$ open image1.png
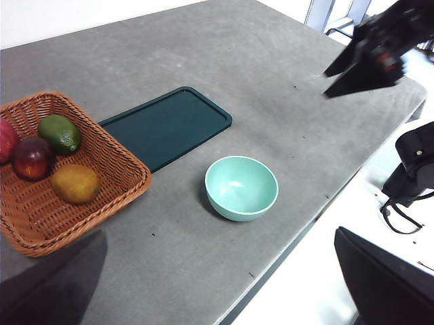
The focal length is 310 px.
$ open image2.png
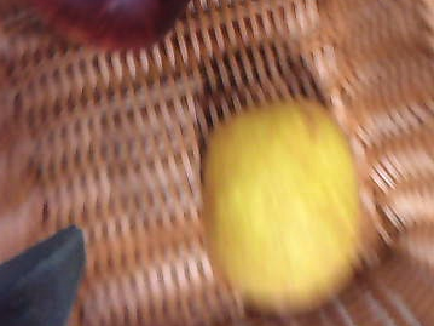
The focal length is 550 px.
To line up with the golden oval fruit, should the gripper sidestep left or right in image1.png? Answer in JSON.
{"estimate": "left"}
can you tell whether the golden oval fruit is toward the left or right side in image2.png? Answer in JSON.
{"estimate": "right"}
